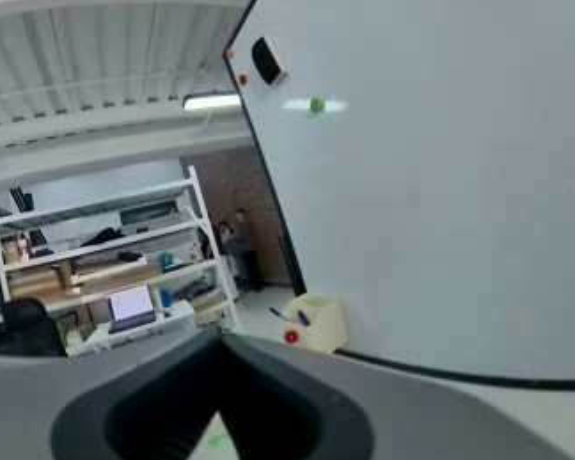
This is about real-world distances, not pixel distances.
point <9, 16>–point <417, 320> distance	2.56 metres
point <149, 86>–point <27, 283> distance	2.34 metres
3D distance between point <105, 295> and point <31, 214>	1.14 metres
